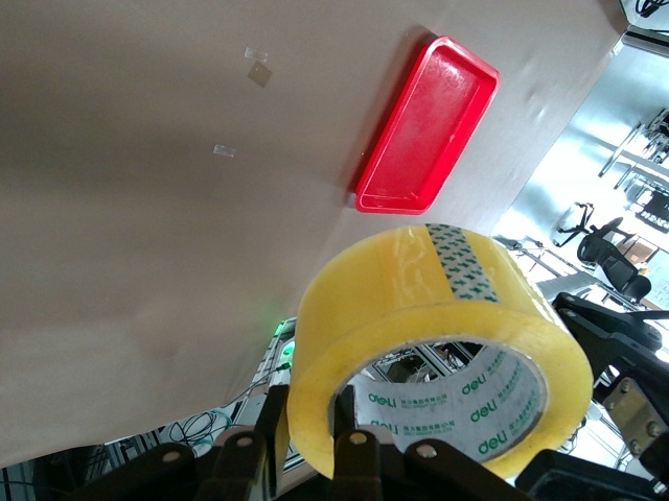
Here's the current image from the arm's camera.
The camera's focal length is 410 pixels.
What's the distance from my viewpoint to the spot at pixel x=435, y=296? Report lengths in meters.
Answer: 0.121 meters.
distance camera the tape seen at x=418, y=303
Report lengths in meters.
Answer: 0.120 meters.
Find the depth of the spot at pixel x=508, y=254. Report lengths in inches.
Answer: 6.0 inches.
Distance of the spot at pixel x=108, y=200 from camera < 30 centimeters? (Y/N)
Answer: N.
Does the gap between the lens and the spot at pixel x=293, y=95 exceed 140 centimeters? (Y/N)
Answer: N.
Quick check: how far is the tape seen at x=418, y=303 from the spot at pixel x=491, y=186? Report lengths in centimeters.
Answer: 119.2 centimeters.
